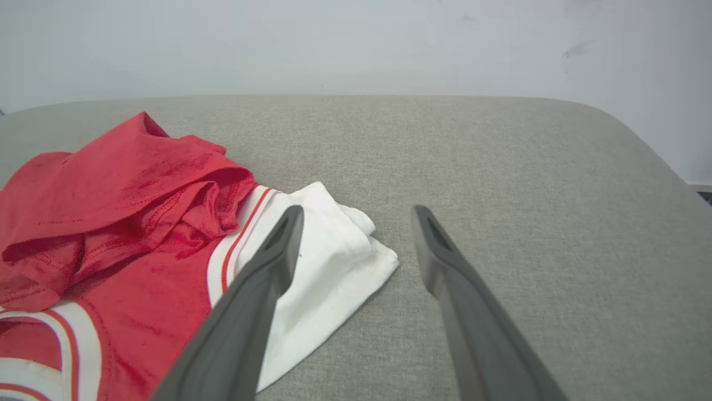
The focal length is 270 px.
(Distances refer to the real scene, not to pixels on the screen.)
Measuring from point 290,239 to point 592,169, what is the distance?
0.318m

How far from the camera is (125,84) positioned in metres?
0.611

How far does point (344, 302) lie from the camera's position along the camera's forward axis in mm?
171

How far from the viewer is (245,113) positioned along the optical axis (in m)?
0.370

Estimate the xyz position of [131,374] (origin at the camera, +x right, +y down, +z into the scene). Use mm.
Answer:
(-129, 103, 149)

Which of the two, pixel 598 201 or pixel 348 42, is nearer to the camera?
pixel 598 201

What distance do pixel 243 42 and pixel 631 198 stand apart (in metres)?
0.633

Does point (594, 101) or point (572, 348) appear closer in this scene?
point (572, 348)

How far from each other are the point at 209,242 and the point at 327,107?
0.252 meters

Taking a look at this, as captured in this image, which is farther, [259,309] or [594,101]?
[594,101]

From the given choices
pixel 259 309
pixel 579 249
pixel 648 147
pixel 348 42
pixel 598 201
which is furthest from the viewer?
pixel 348 42

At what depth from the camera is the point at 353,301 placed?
17.2cm

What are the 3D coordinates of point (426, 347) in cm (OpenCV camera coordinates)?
(4.3, 9.0, 16.0)

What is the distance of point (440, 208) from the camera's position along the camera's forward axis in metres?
0.229

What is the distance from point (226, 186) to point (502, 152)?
0.269 m

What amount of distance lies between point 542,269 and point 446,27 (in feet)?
1.499

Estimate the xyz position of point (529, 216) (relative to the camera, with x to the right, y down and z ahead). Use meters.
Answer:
(0.146, 0.016, 0.223)

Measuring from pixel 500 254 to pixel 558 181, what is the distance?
0.113m

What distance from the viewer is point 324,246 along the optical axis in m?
0.172

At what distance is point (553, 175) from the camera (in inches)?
10.11

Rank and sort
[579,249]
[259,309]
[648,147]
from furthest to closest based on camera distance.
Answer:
[648,147] → [579,249] → [259,309]

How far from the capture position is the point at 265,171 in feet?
0.883

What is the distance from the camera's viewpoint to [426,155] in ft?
0.919
